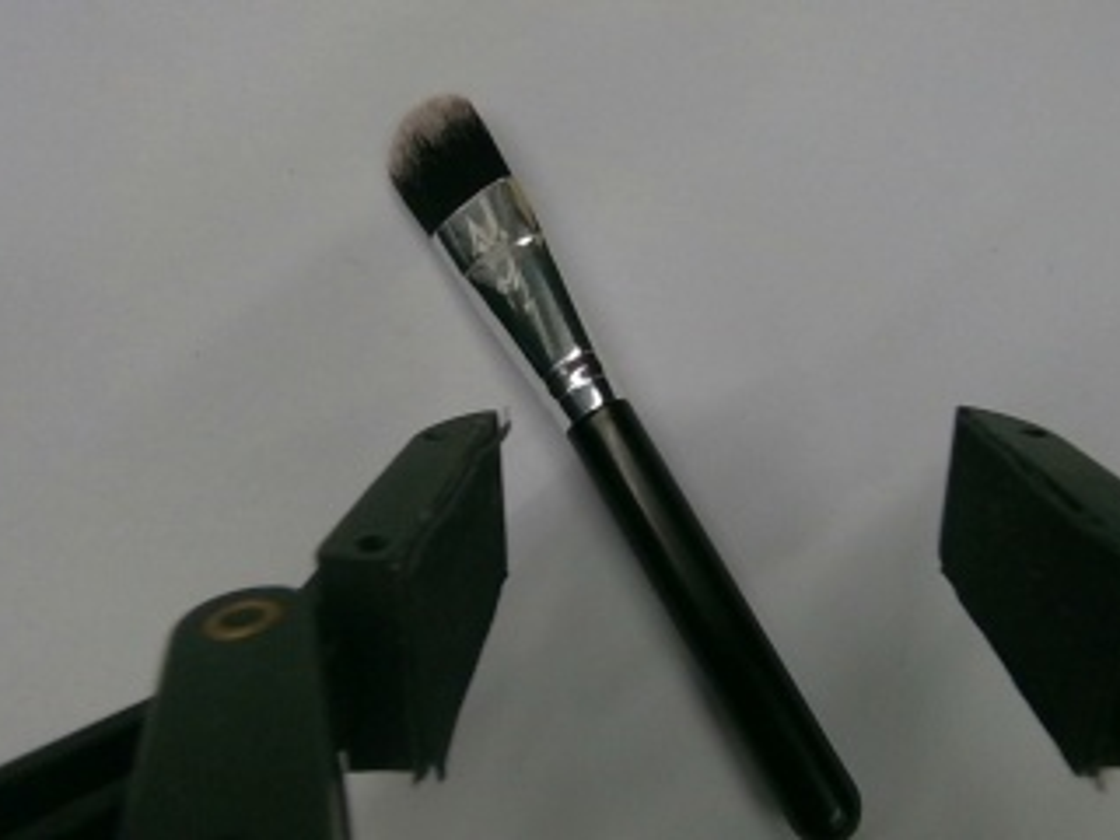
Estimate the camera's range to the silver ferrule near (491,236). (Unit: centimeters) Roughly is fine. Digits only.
14
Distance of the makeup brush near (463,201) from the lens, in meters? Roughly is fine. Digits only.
0.14
